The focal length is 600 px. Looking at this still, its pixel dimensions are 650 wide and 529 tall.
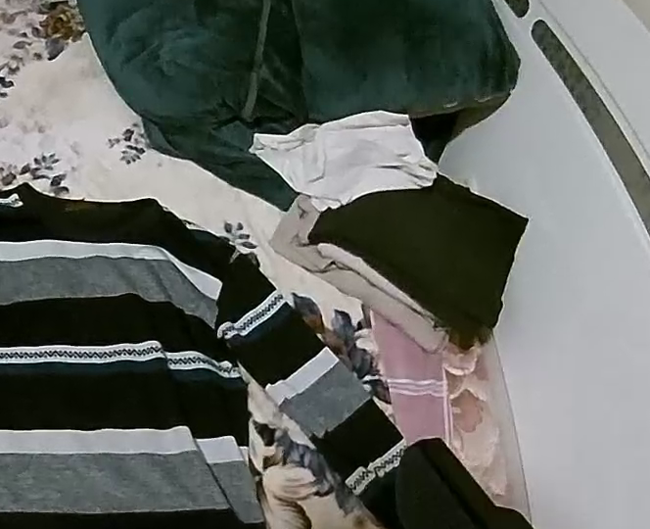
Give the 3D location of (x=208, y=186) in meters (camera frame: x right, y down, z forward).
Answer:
(-0.178, -0.120, 0.911)

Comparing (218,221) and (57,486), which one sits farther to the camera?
(218,221)

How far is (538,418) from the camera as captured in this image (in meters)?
0.801

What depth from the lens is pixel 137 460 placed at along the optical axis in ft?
2.039

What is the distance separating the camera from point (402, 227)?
87.9 cm

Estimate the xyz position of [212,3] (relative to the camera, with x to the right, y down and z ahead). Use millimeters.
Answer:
(-170, -441, 946)

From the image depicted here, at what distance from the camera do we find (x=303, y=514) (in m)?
0.657

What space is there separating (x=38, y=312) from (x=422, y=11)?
755 millimetres

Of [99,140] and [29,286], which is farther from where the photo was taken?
[99,140]

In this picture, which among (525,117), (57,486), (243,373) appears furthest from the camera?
(525,117)

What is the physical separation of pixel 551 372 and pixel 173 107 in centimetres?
69.8

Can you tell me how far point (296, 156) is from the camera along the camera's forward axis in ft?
3.143

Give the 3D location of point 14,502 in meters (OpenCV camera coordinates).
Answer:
(-0.317, 0.259, 0.546)

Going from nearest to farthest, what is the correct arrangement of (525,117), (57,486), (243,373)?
(57,486) → (243,373) → (525,117)

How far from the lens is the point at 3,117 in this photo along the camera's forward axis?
0.868 m

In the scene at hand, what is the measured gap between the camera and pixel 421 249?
2.856 ft

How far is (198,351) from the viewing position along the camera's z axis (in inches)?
28.52

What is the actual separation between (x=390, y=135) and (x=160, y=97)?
37.6 centimetres

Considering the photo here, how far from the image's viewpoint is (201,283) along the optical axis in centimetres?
78.0

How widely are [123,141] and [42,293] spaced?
31.8 cm

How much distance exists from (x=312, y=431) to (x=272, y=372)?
0.090 meters

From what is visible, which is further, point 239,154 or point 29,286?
point 239,154

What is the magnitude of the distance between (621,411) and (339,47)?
2.286ft
